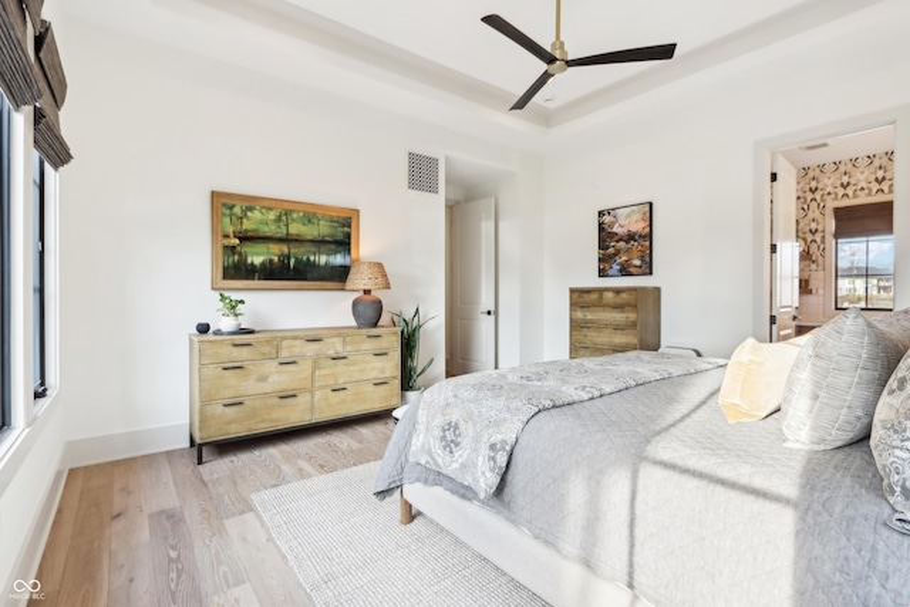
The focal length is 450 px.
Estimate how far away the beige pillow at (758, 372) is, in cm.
148.7
